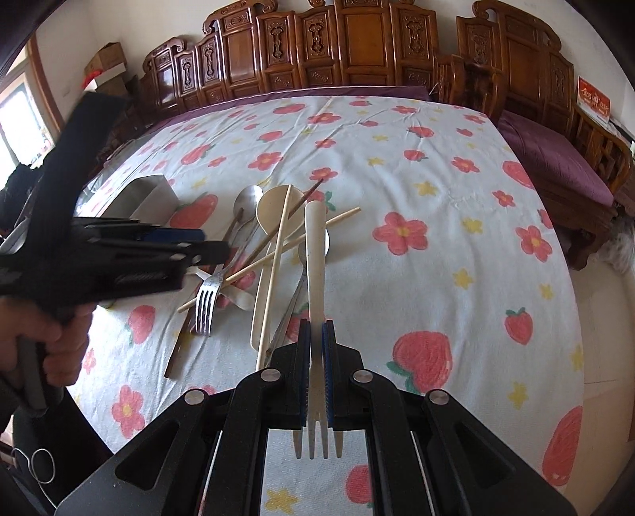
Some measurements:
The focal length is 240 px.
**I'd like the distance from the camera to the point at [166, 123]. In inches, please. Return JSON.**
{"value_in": 48.2}

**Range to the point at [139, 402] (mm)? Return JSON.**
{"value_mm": 162}

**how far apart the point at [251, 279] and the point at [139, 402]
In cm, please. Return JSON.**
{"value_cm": 17.3}

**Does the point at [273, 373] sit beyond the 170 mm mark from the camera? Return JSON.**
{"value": false}

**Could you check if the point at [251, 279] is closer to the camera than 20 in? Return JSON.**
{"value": true}

